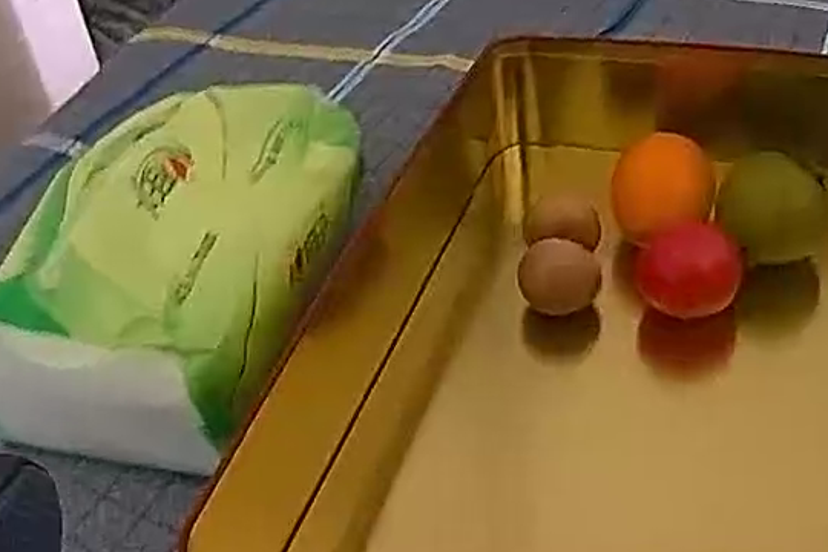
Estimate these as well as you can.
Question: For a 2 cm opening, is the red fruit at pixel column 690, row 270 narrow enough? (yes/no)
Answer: No

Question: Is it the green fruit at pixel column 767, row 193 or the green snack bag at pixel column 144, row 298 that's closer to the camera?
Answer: The green snack bag

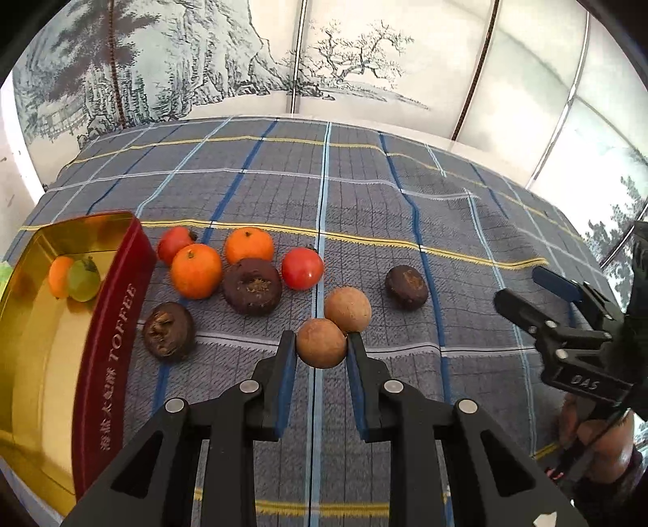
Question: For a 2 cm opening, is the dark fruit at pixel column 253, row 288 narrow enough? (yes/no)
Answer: No

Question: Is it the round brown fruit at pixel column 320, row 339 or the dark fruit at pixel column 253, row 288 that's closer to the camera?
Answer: The round brown fruit

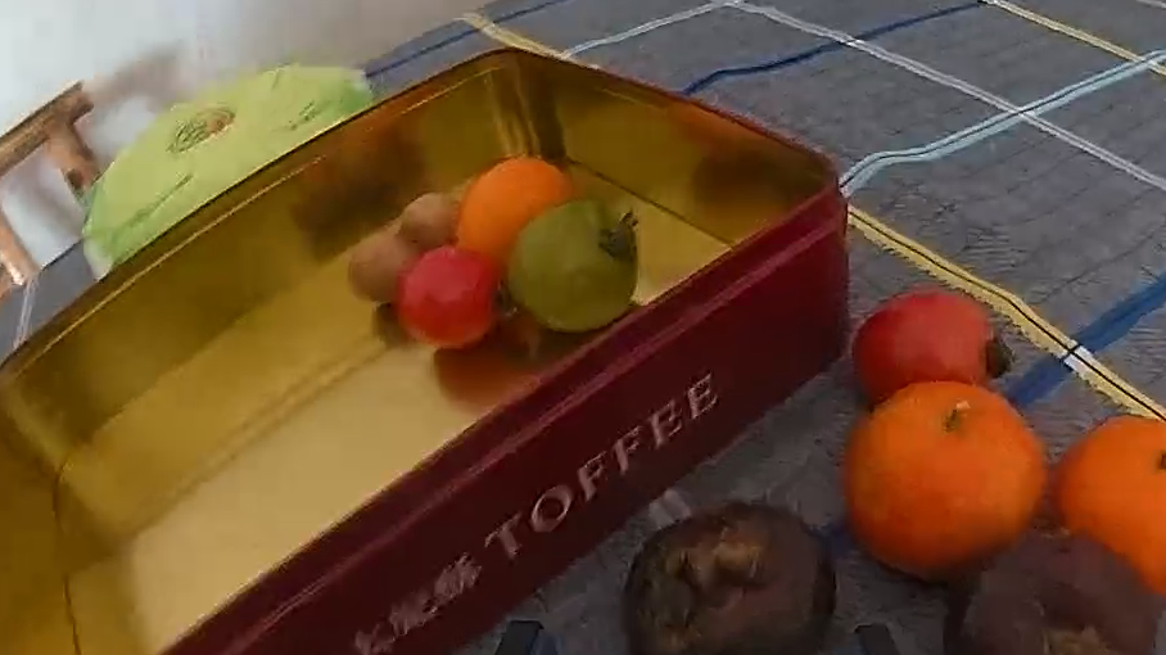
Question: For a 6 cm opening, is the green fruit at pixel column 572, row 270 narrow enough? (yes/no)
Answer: Yes

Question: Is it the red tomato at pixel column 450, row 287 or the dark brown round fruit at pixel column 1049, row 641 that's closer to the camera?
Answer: The dark brown round fruit

